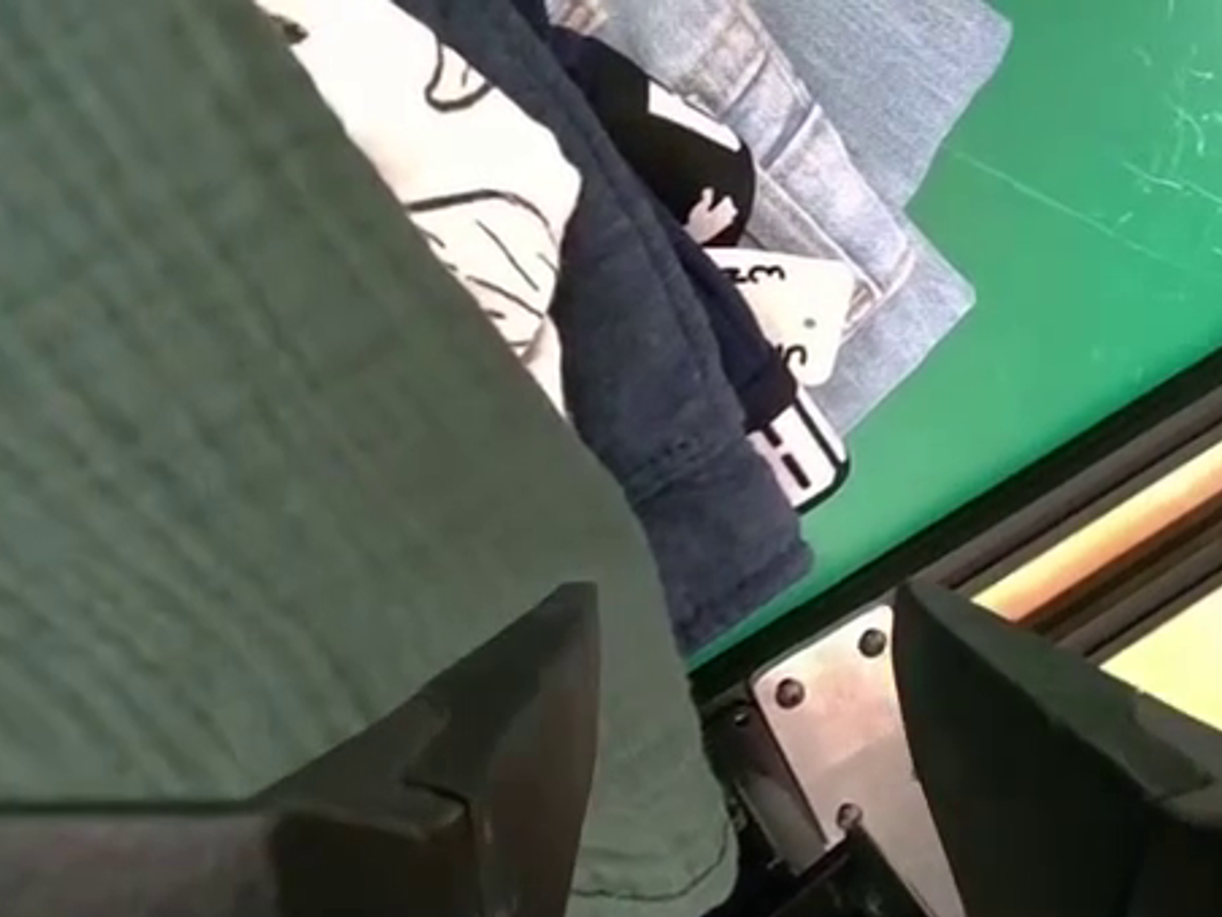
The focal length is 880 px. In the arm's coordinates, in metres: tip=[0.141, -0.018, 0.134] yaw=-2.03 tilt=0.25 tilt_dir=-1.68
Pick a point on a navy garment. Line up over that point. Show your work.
Navy garment: pixel (669, 355)
Where the gripper would land: (637, 493)
Error right in the picture ≈ 0.005 m
Error up in the picture ≈ 0.027 m
Picture right, in the arm's axes = (cos(yaw), sin(yaw)) = (cos(-2.03), sin(-2.03)) = (-0.443, -0.896)
Picture up, in the arm's axes = (-sin(yaw), cos(yaw)) = (0.896, -0.443)
Move = error right * picture right + error up * picture up = 0.005 * (-0.443, -0.896) + 0.027 * (0.896, -0.443) = (0.022, -0.016) m
Target = tip + move = (0.141, -0.018) + (0.022, -0.016) = (0.163, -0.034) m
Length of the move = sqrt(0.022^2 + (-0.016)^2) = 0.027 m
Lined up before moving (within 0.02 m)? 0.027 >= 0.02, so no
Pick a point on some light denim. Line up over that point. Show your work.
Light denim: pixel (844, 123)
Where the gripper would land: (637, 493)
Error right in the picture ≈ 0.058 m
Error up in the picture ≈ 0.074 m
Picture right, in the arm's axes = (cos(yaw), sin(yaw)) = (cos(-2.03), sin(-2.03)) = (-0.443, -0.896)
Picture up, in the arm's axes = (-sin(yaw), cos(yaw)) = (0.896, -0.443)
Move = error right * picture right + error up * picture up = 0.058 * (-0.443, -0.896) + 0.074 * (0.896, -0.443) = (0.041, -0.085) m
Target = tip + move = (0.141, -0.018) + (0.041, -0.085) = (0.182, -0.103) m
Length of the move = sqrt(0.041^2 + (-0.085)^2) = 0.094 m
Lined up before moving (within 0.02 m)? 0.094 >= 0.02, so no
